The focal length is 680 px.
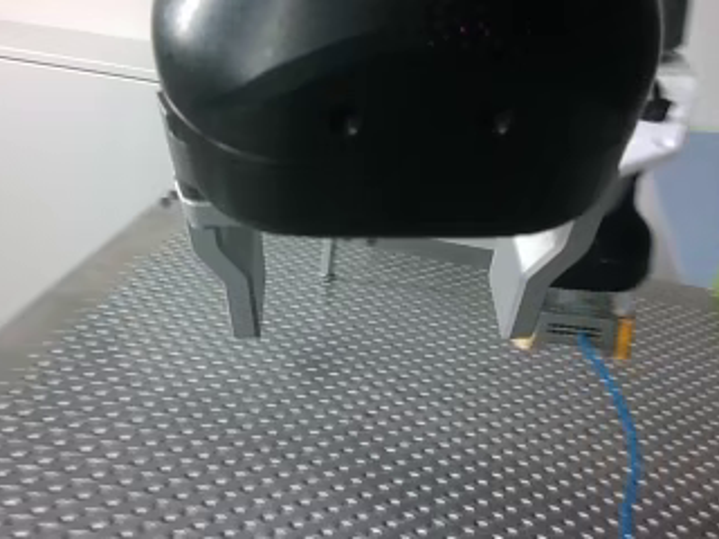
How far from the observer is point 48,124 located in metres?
1.415

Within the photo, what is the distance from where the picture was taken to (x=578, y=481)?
516 millimetres

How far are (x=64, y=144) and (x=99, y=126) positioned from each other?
0.333 ft

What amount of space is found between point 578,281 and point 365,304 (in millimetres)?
352

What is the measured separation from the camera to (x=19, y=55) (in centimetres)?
136.1

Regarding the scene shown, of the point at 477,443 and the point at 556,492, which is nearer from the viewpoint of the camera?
the point at 556,492

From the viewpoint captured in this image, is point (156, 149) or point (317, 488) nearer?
point (317, 488)

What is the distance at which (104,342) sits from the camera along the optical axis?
0.591m

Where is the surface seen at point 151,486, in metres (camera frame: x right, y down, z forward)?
(-0.141, 0.147, 0.455)

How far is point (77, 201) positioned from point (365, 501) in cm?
123.7

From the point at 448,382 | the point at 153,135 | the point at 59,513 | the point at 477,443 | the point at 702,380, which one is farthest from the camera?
the point at 153,135

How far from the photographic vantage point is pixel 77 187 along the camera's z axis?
147.5 cm

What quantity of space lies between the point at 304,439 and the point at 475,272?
36.7 centimetres

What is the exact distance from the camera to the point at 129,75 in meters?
1.336

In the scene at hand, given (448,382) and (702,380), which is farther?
(702,380)

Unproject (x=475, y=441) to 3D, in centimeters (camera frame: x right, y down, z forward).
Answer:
(9.1, 13.6, 54.1)

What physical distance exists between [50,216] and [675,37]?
1.472 metres

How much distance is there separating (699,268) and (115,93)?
1.085m

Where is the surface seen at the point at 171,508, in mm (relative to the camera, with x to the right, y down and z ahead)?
(-123, 157, 440)

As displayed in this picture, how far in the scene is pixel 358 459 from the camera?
506 millimetres

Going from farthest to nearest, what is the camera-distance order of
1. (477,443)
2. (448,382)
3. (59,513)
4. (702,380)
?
(702,380) > (448,382) > (477,443) > (59,513)

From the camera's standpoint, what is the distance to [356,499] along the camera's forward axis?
469 mm

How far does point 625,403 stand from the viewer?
61.3cm
